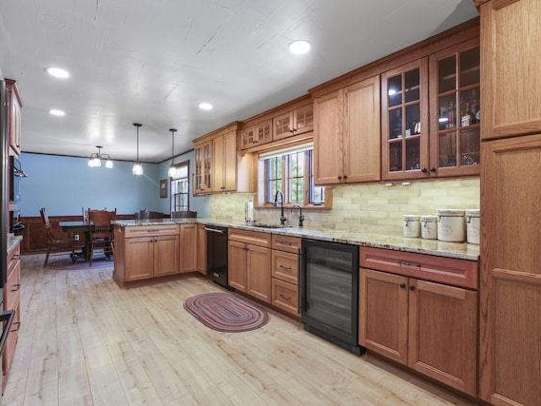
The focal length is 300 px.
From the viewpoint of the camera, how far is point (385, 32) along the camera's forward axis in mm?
2117

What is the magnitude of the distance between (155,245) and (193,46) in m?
2.85

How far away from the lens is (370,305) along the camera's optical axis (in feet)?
7.15

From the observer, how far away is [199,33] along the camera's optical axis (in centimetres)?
214

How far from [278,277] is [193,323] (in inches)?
36.4

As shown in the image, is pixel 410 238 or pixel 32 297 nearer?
pixel 410 238

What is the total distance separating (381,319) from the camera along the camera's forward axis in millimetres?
2114

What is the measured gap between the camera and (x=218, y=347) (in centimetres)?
243

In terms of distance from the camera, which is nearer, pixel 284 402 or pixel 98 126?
pixel 284 402

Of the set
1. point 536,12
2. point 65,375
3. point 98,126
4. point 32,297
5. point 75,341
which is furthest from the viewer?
point 98,126

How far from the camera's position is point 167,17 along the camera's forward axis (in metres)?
1.96

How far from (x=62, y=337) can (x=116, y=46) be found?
8.10ft

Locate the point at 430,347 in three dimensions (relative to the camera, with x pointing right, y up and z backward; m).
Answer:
(1.00, -0.91, -1.86)

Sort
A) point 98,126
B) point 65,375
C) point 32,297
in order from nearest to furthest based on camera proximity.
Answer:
1. point 65,375
2. point 32,297
3. point 98,126

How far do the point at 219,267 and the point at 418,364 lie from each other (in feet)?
8.87

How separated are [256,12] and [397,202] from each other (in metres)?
1.89

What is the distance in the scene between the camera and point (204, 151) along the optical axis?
532 centimetres

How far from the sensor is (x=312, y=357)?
227cm

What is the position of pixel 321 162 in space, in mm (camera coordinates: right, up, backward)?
(519, 411, -3004)

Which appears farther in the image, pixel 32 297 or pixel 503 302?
pixel 32 297

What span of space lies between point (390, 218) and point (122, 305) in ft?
9.95

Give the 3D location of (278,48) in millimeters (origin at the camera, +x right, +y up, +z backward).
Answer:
(61, 1200, -2321)

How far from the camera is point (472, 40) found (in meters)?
2.00
